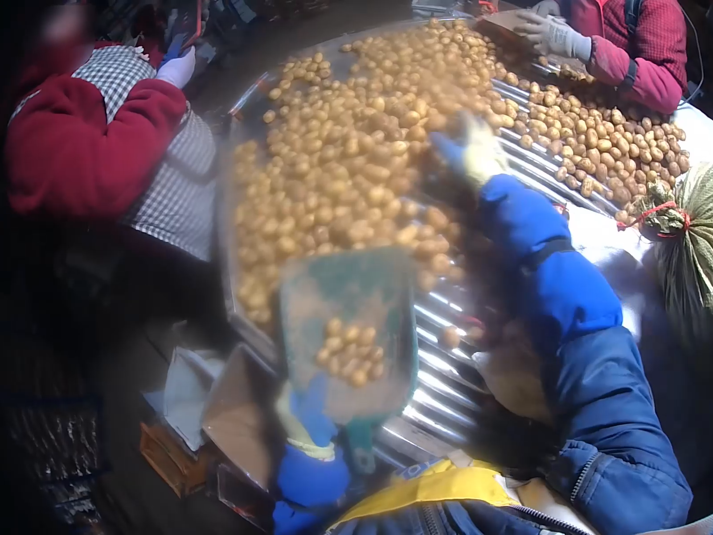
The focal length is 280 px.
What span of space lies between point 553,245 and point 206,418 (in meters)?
0.708

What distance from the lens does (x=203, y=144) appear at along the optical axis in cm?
53.3

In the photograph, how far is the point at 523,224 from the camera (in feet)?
0.885

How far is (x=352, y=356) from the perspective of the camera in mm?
390

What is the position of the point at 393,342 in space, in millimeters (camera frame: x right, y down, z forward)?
(51, 106, 377)

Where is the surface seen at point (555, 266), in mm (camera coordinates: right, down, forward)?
(205, -1, 230)

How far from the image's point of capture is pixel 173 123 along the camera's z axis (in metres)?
0.353

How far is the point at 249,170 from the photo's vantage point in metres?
0.546

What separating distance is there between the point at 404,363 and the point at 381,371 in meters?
0.043

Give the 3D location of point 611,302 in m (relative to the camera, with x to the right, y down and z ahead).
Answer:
(0.249, 0.037, 0.181)

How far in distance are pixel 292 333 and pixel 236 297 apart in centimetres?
17.2

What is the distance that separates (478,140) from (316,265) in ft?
1.024

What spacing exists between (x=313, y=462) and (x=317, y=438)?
0.038 m

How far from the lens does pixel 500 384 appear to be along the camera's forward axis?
1.081ft

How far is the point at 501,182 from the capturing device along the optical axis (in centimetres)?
31.2

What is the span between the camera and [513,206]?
0.284m

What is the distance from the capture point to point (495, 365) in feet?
1.098
